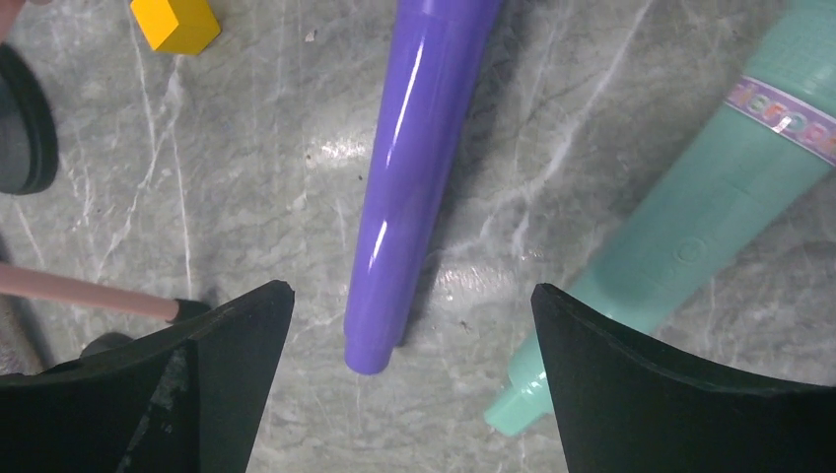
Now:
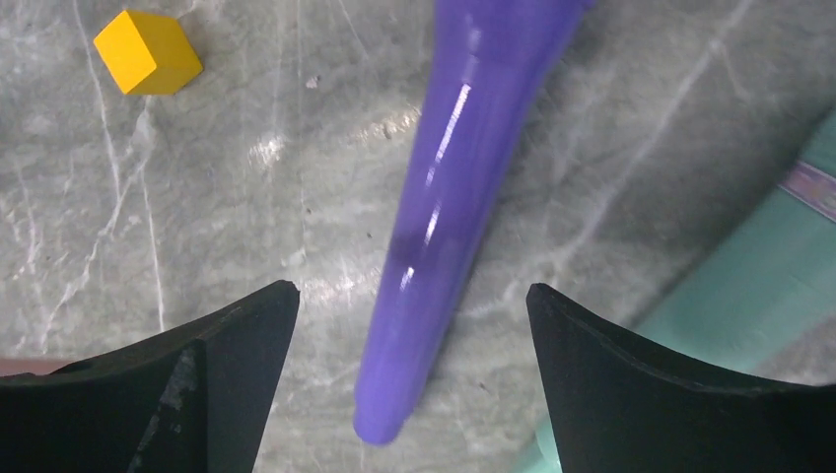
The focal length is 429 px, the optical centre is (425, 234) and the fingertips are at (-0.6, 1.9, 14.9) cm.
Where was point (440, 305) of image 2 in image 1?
[412, 252]
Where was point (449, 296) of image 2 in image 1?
[418, 242]
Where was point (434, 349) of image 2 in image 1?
[410, 292]
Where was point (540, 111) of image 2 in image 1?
[507, 50]
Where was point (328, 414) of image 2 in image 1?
[328, 354]
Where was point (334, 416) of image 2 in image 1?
[333, 355]
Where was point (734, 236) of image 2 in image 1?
[682, 159]
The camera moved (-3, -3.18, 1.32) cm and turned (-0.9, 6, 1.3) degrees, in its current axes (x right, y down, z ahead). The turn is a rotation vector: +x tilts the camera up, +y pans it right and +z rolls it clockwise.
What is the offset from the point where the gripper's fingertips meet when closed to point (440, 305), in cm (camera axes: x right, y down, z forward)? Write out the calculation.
In image 1: (412, 252)
Lens distortion: small
Without the rotation = (412, 252) rotated by (0.9, -6, -1.3) degrees = (367, 246)
Parallax in x = 367 - 440 = -73 px
Pixels from centre = 367 - 425 = -58 px
Depth = (focal length × move right - pixels from centre × move ahead) / parallax = (429 × (-3) - (-58) × 1.32) / (-73) = (-1287 - (-76.56)) / (-73) = -1210.44 / (-73) = 16.6 cm
Right of the camera = (x - centre x) × depth / focal length = (440 - 425) × 16.6 / 429 = 0.6 cm
Down from the camera = (y - centre y) × depth / focal length = (305 - 234) × 16.6 / 429 = 2.7 cm
From the fingertips = (right, down, depth) - fingertips = (0.6, 2.7, 16.6) - (-0.6, 1.9, 14.9) = (1.2, 0.8, 1.7) cm
Is that point where the fingertips would close? no
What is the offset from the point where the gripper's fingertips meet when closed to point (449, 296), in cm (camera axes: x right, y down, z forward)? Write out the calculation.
In image 1: (418, 242)
Lens distortion: small
Without the rotation = (418, 242) rotated by (0.9, -6, -1.3) degrees = (373, 236)
Parallax in x = 373 - 449 = -76 px
Pixels from centre = 373 - 425 = -52 px
Depth = (focal length × move right - pixels from centre × move ahead) / parallax = (429 × (-3) - (-52) × 1.32) / (-76) = (-1287 - (-68.64)) / (-76) = -1218.36 / (-76) = 16.0 cm
Right of the camera = (x - centre x) × depth / focal length = (449 - 425) × 16.0 / 429 = 0.9 cm
Down from the camera = (y - centre y) × depth / focal length = (296 - 234) × 16.0 / 429 = 2.3 cm
From the fingertips = (right, down, depth) - fingertips = (0.9, 2.3, 16.0) - (-0.6, 1.9, 14.9) = (1.5, 0.4, 1.1) cm
Is that point where the fingertips would close? maybe
